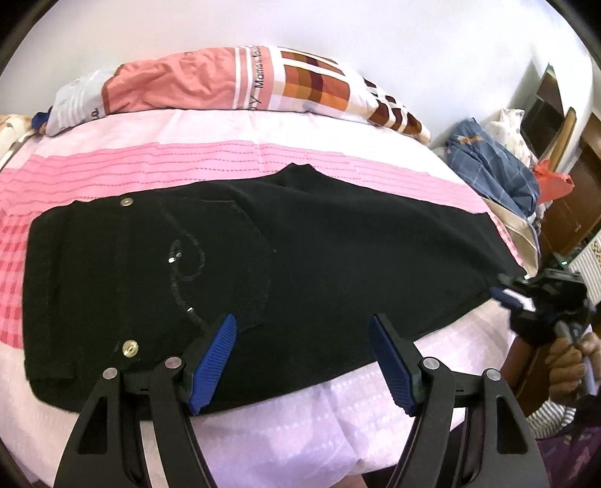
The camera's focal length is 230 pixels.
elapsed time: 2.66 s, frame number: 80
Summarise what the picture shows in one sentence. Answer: A black garment lies spread on a bed with a pink and white sheet and a patterned pillow, while gripper fingers with blue pads reach in from the bottom and a hand holds another black device at the right.
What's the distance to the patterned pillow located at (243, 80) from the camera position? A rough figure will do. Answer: 36 cm
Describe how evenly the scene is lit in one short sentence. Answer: The scene is lit fairly evenly, with soft light and no harsh glare.
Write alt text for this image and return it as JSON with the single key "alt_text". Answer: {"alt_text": "A black garment laid out on a pink and white bed sheet, with black and blue gripper fingers in the foreground and a patterned pillow behind."}
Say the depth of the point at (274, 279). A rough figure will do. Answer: 18 cm
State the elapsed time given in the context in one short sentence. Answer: The elapsed time is 2.66 s.
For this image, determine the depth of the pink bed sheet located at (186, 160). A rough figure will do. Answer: 26 cm
